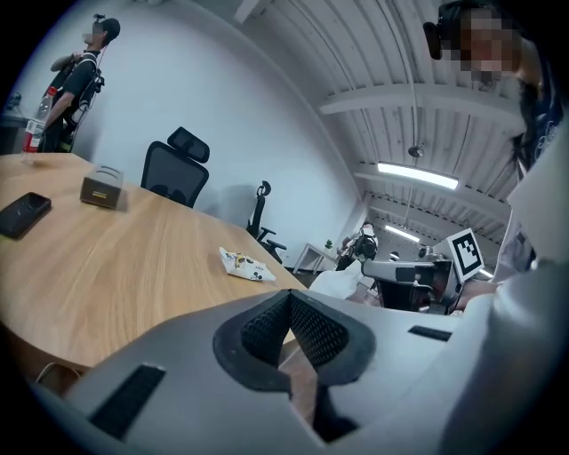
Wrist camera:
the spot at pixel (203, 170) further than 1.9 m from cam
No
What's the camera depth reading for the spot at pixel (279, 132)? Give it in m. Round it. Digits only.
1.6
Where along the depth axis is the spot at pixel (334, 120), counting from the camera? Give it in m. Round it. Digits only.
2.0
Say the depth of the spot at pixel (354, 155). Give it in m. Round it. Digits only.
2.7
